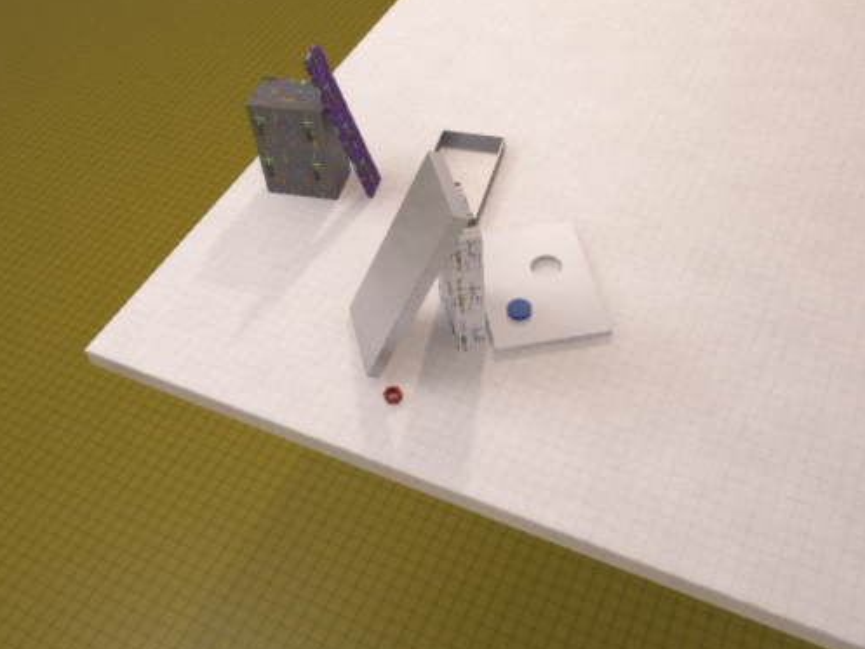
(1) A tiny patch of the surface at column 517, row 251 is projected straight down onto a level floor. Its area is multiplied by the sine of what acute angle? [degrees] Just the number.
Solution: 90
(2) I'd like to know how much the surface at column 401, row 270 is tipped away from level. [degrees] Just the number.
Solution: 61
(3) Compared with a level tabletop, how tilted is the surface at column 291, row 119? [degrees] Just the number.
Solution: 89
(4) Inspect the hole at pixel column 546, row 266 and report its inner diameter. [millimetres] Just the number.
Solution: 40
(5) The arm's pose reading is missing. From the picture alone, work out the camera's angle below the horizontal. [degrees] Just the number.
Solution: 49
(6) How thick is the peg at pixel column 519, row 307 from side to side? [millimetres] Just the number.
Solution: 30
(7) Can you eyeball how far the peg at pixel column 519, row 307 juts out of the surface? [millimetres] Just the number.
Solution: 6
